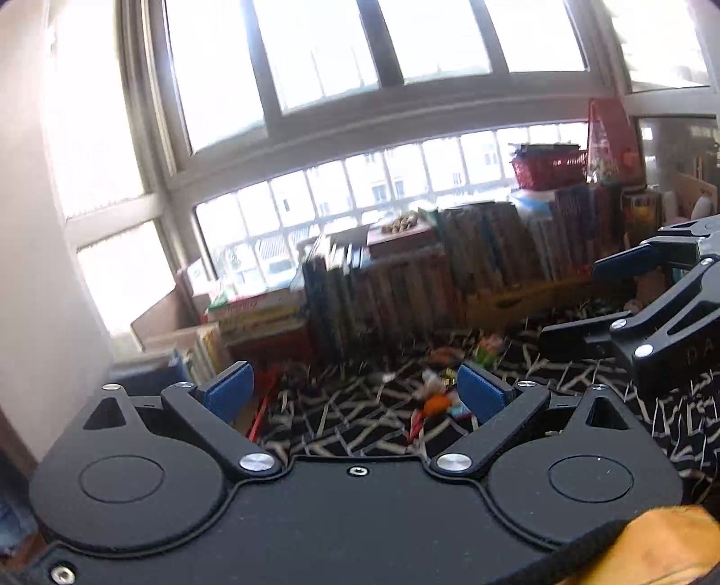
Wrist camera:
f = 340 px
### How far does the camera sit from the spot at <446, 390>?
63.6 cm

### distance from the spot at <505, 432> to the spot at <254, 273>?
106.9 cm

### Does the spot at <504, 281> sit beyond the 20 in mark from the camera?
Yes

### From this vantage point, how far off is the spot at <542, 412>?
7.8 cm

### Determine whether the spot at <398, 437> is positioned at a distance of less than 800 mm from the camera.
Yes

